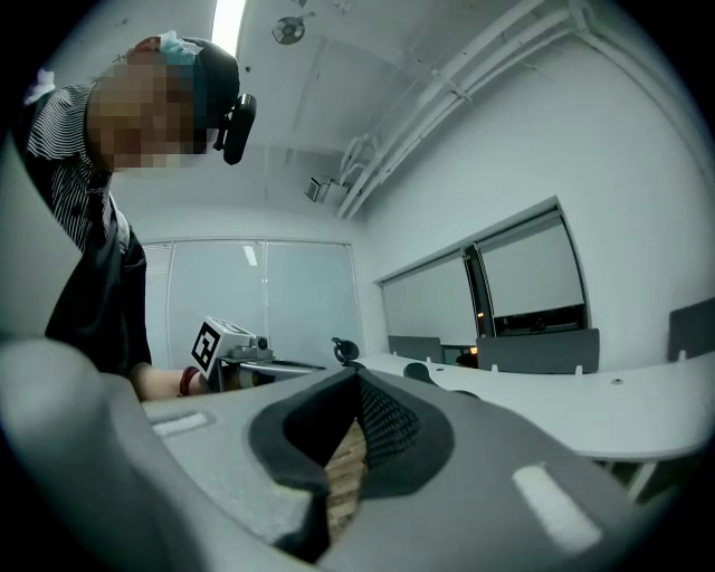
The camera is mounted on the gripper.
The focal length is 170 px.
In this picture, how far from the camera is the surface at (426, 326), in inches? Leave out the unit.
70.2
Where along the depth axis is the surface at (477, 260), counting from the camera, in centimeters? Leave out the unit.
129.3
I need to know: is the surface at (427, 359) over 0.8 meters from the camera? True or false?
true
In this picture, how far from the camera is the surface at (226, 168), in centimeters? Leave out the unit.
183.9
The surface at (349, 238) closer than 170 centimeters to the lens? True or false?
false
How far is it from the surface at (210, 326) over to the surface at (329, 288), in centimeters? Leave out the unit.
204.8
